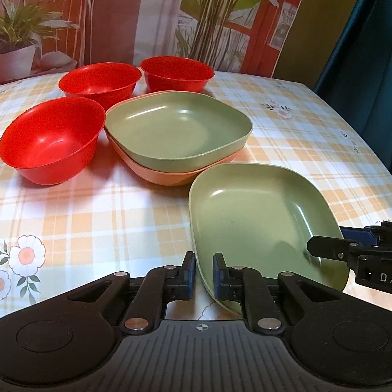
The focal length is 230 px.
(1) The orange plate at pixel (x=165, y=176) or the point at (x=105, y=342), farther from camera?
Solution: My answer is the orange plate at pixel (x=165, y=176).
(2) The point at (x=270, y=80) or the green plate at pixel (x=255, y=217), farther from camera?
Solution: My answer is the point at (x=270, y=80).
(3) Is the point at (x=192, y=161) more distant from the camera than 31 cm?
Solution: No.
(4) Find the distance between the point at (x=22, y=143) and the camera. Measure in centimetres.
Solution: It's about 19.2 cm away.
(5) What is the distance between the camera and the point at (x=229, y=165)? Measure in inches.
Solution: Estimated at 8.5 in.
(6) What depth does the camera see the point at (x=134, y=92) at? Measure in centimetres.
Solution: About 33.8 cm.
